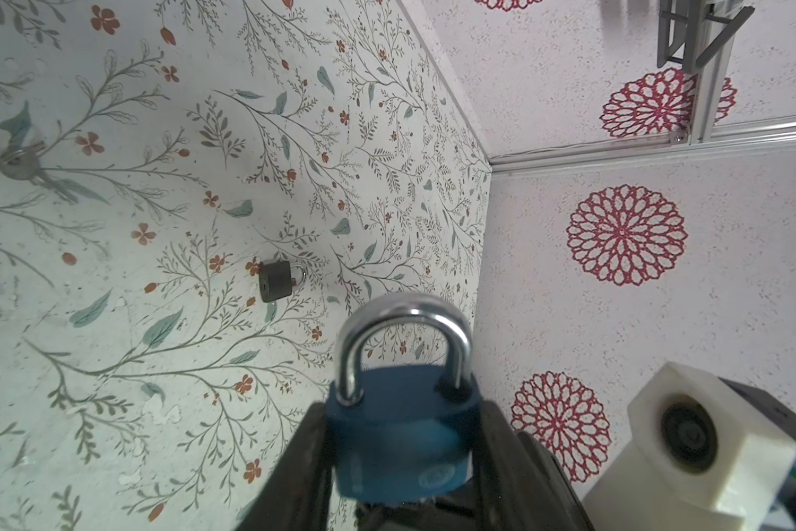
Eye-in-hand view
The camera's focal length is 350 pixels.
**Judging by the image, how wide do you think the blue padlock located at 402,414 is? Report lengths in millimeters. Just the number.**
37

